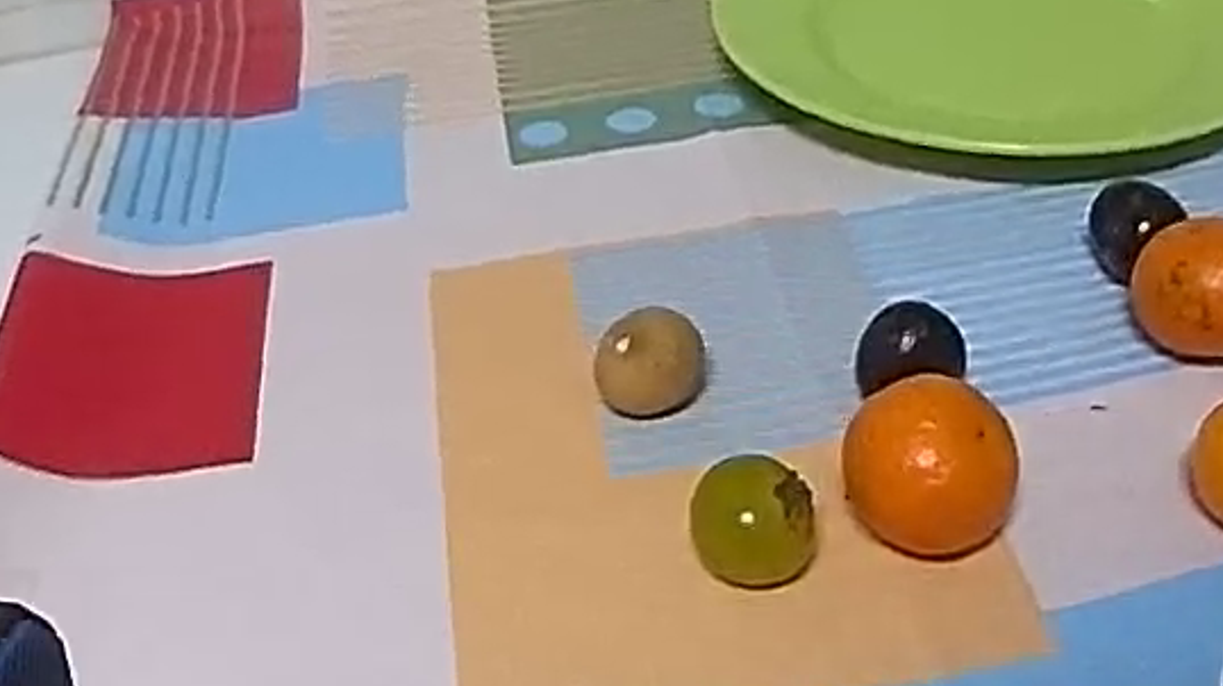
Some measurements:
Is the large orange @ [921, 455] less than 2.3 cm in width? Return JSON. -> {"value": false}
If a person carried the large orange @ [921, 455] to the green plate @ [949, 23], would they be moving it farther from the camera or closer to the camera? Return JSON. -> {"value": "farther"}
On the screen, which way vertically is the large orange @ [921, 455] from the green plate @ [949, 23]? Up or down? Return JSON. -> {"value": "down"}
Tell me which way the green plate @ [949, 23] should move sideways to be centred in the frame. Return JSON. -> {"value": "left"}
